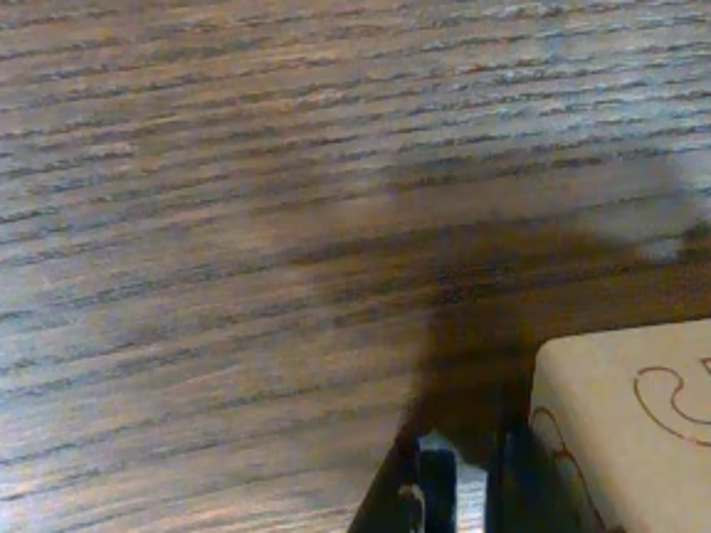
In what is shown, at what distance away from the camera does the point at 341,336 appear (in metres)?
0.088

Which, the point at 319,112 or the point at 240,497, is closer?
the point at 319,112

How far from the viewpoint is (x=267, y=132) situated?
7.5cm

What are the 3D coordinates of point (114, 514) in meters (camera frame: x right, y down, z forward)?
(-0.027, 0.028, 0.097)

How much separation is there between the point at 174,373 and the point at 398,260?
2.6cm

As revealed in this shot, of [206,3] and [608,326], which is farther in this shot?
[608,326]

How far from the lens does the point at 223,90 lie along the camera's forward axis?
0.236 feet

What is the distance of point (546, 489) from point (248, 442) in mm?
34

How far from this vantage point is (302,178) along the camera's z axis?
0.077 m

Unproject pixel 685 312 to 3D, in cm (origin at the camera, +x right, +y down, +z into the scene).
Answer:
(3.9, 0.6, 9.3)

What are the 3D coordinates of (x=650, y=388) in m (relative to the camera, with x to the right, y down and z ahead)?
(0.032, 0.013, 0.084)

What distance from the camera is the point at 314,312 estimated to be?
8.6 cm

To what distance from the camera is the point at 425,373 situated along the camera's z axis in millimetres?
92

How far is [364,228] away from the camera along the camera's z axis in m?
0.081

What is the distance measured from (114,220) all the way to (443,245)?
0.032m

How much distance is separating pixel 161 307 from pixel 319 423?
23 millimetres

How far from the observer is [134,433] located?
0.299ft

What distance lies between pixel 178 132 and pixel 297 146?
0.035 feet

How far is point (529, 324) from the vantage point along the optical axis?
0.090 m

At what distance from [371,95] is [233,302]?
2.6 centimetres
